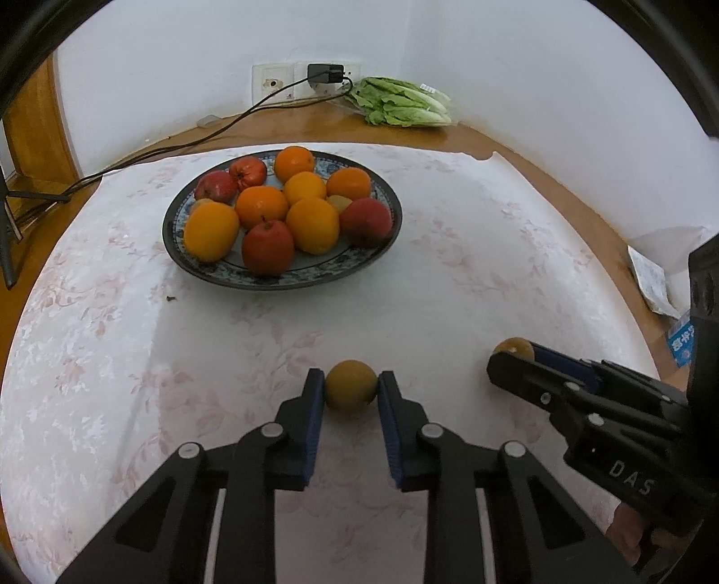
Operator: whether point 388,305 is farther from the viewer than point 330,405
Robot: Yes
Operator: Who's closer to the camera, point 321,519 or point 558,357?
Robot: Point 321,519
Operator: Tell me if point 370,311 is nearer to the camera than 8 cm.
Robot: No
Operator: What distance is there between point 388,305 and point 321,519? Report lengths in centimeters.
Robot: About 12.0 cm
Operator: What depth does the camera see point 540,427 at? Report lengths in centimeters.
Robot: About 12.4 cm
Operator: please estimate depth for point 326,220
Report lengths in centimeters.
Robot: About 15.4 cm
